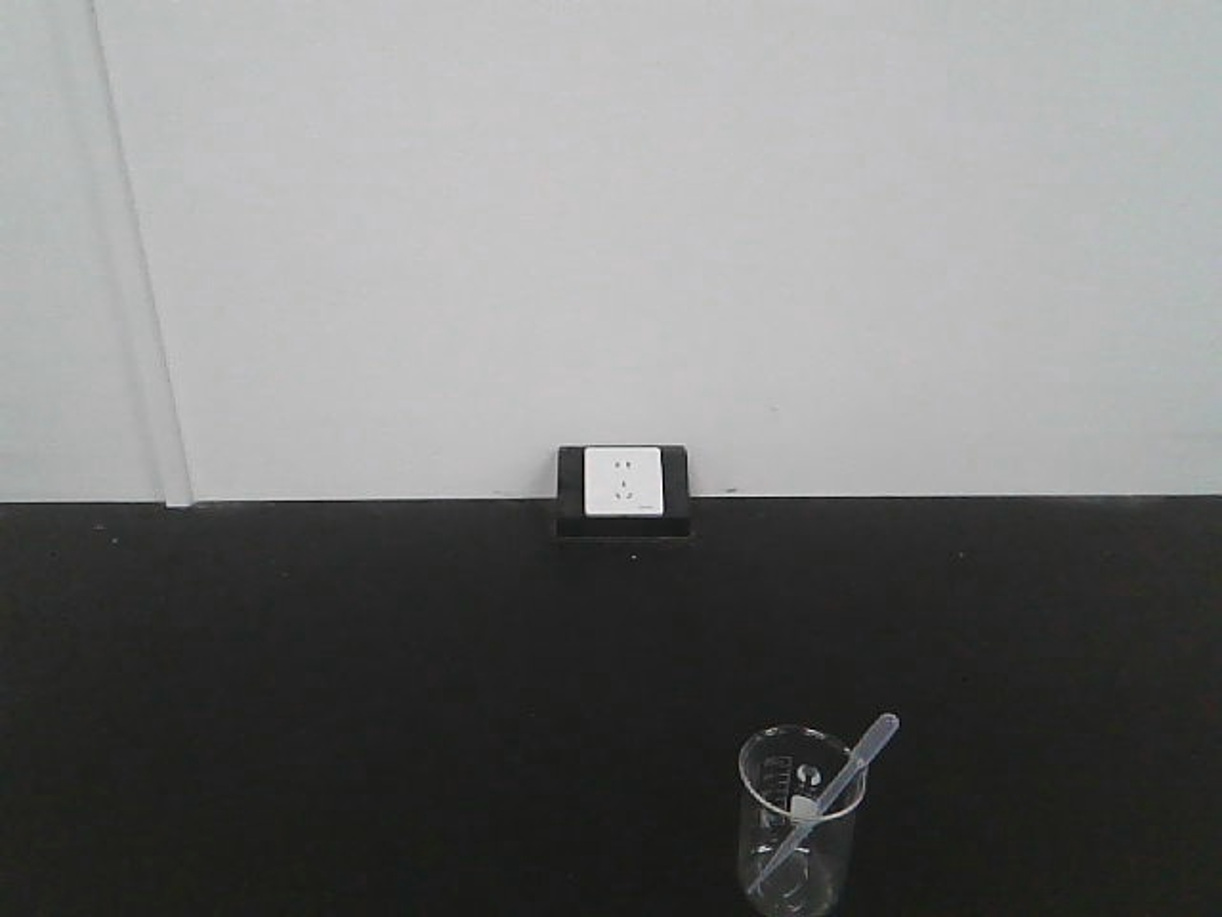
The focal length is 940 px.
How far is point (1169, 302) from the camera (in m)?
1.018
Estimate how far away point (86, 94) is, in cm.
89.7
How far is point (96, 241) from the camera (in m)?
0.972
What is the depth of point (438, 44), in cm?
90.1
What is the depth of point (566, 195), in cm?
96.0
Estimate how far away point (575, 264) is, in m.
0.993
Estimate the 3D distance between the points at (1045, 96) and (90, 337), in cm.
102.5
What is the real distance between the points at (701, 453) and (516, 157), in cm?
38.6
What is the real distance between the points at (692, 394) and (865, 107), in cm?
34.3
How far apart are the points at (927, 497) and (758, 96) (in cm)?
49.8
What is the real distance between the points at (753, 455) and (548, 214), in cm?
35.7
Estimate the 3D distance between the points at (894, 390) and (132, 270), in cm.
82.8
